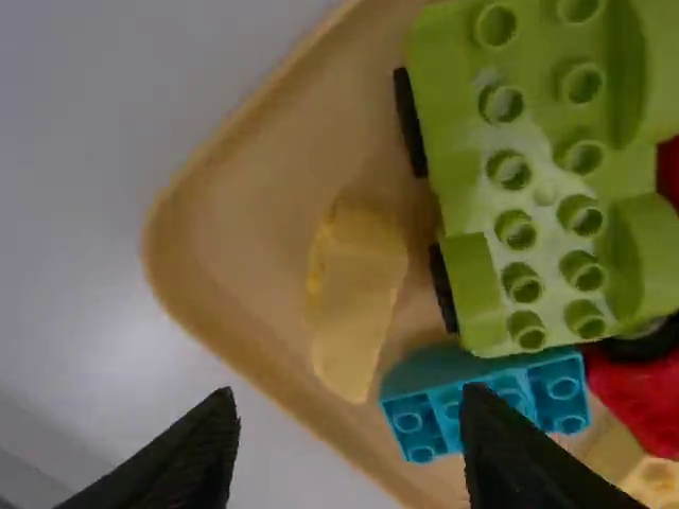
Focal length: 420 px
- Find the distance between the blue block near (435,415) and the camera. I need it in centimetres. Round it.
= 14
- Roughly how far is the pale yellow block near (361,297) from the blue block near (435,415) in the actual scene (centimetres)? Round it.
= 6
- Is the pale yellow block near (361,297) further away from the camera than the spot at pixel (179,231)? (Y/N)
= N.
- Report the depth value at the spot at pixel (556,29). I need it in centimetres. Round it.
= 8
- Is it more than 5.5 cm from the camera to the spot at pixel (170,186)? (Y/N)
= Y.
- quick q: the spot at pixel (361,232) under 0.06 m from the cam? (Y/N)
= N.
